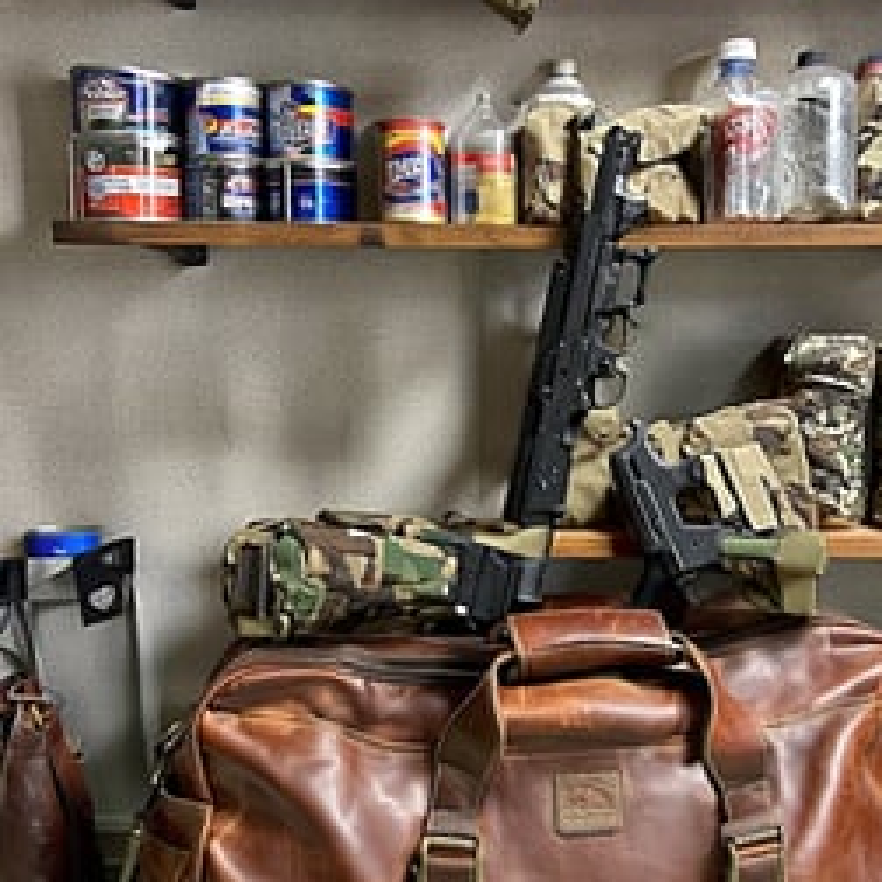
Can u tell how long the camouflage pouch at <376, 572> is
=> about 23.2cm
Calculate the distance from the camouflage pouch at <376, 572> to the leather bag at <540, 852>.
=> about 23.8cm
